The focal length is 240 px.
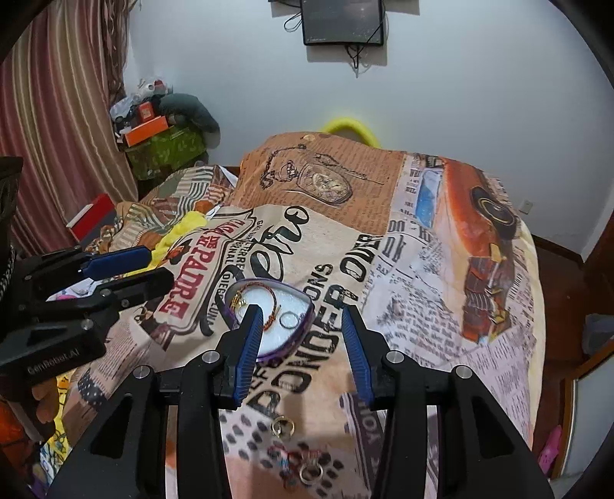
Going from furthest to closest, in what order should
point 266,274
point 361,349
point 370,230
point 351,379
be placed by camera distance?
point 370,230 → point 266,274 → point 351,379 → point 361,349

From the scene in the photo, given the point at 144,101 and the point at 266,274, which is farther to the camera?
the point at 144,101

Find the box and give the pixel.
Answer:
[268, 319]

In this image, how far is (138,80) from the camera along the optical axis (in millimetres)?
1218

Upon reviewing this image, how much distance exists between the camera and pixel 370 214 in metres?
0.451

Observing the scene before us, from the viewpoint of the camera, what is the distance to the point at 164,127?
1.133 m

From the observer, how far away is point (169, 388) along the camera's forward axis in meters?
0.061

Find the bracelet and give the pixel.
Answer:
[264, 299]

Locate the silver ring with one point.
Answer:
(288,319)

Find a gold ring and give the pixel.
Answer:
[283,427]

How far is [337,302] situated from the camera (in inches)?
11.29

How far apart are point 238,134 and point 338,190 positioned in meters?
1.268

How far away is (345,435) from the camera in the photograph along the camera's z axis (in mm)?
159

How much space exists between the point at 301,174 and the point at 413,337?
423 mm

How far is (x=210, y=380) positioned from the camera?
2.58 inches

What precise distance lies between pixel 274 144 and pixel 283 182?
6.46 inches

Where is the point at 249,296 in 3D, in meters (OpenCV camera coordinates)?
(-0.060, 0.051, 0.278)

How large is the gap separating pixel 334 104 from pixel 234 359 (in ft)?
4.450

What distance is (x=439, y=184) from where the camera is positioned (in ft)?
1.715

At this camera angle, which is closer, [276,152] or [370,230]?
[370,230]

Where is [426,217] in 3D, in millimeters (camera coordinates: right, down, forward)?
(296, -84, 492)
